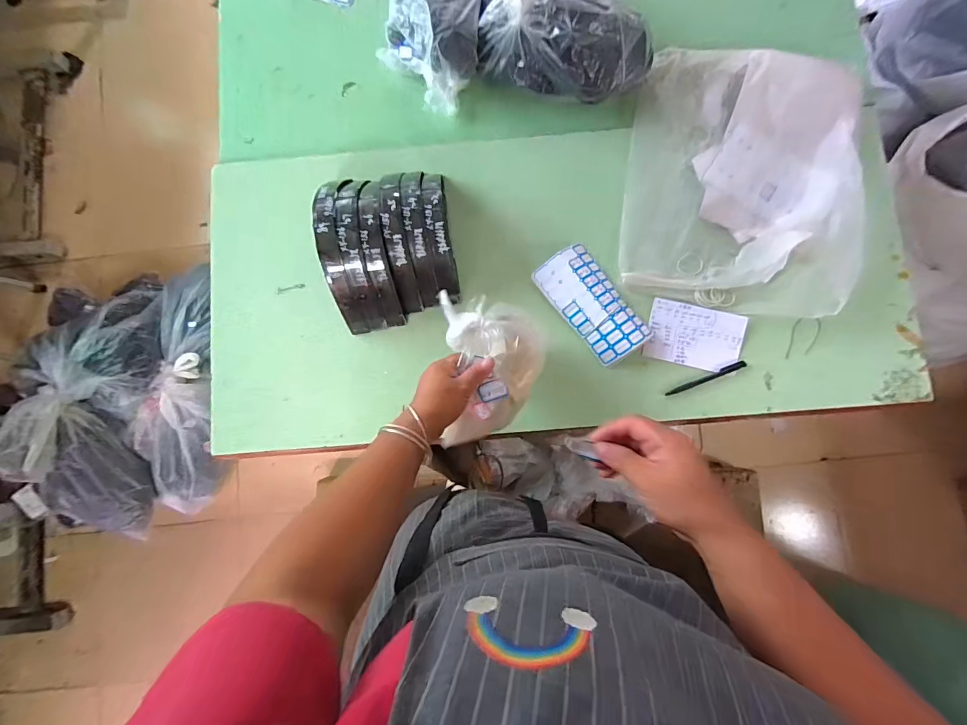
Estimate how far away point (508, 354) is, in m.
0.50
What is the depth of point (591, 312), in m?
0.67
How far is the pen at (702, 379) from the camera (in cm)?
69.2
